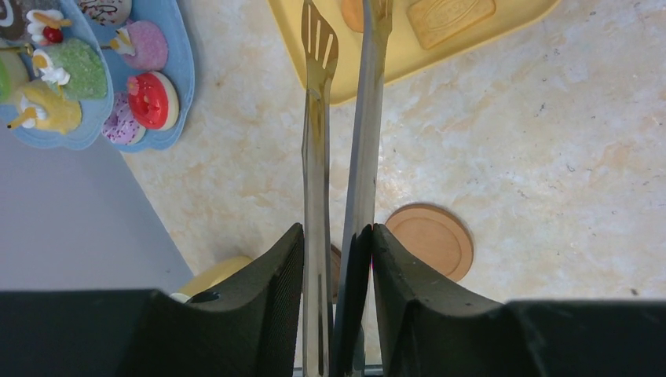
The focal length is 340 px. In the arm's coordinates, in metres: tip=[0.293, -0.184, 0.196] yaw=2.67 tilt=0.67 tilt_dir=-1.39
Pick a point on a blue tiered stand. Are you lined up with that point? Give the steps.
Blue tiered stand: at (173, 47)
Where the gripper would land, going straight down: (427, 147)
Offset right in the picture ≈ -0.292 m
Offset up in the picture ≈ 0.088 m
Picture right, in the arm's axes = (cos(yaw), sin(yaw)) = (cos(2.67), sin(2.67)) = (-0.891, 0.454)
Picture up, in the arm's axes = (-sin(yaw), cos(yaw)) = (-0.454, -0.891)
Move = offset right × picture right + offset up × picture up = -0.292 × (-0.891, 0.454) + 0.088 × (-0.454, -0.891) = (0.220, -0.211) m
New position = tip + move = (0.293, -0.184) + (0.220, -0.211) = (0.513, -0.395) m
Length of the move = √(0.220² + (-0.211)²) = 0.305 m
Lined up (within 0.02 m)? 0.305 ≥ 0.02, so no
